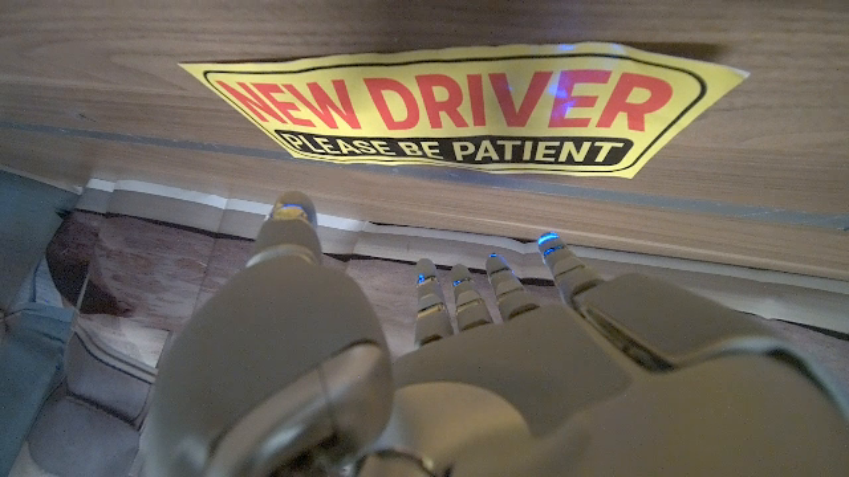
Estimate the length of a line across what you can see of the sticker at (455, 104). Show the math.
Actual size: about 26.1 cm
Opposite edges: (222, 97), (699, 112)
Size in the image = sqrt((699 - 222)^2 + (112 - 97)^2) = 477 px
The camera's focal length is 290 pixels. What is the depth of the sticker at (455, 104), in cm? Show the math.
Depth = focal length * actual size / size in the image = 290 * 26.1 / 477 = 15.9 cm
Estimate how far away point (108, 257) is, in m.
0.460
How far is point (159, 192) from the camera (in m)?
0.466
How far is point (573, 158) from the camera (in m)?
0.182
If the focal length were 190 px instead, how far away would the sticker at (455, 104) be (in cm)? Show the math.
Depth = focal length * actual size / size in the image = 190 * 26.1 / 477 = 10.4 cm
